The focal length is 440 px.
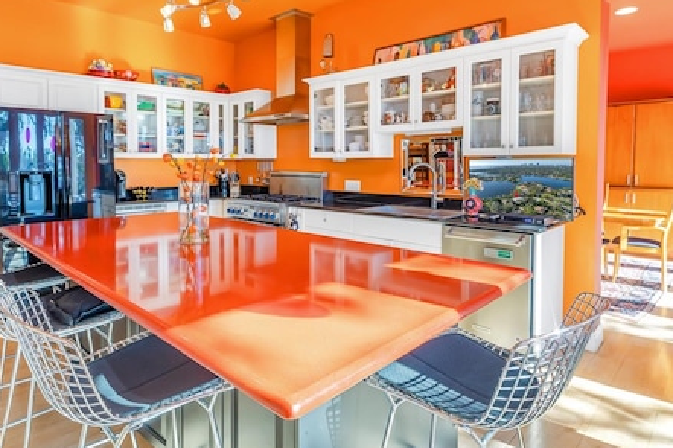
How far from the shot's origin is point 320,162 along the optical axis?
189 inches

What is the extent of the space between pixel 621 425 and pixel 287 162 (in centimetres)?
391

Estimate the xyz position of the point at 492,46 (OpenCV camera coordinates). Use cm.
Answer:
(111, -128, 312)

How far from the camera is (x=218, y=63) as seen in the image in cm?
554

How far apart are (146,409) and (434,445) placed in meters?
1.13

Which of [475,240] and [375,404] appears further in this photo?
[475,240]

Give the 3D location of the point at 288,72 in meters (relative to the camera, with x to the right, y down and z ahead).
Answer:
(-0.54, -1.68, 4.65)

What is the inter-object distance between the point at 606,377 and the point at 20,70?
5.15 m

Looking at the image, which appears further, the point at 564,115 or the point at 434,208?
the point at 434,208

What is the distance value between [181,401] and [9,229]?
2.09 meters

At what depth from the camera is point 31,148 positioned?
3.57m

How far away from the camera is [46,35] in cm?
407

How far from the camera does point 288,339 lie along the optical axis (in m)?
0.97

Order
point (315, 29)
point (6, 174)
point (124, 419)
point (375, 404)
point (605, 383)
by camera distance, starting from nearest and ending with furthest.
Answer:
1. point (124, 419)
2. point (375, 404)
3. point (605, 383)
4. point (6, 174)
5. point (315, 29)

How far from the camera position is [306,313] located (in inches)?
45.0

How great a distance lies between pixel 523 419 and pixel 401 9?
3671mm

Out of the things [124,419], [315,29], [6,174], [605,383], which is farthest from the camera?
[315,29]

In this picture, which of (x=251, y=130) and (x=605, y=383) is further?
(x=251, y=130)

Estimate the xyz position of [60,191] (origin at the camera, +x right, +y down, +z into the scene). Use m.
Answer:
(-2.51, -0.30, 3.78)

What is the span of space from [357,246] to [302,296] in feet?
2.66

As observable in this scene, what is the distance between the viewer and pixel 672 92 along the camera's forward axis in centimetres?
597

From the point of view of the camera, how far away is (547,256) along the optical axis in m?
2.91

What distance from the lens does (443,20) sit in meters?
3.67
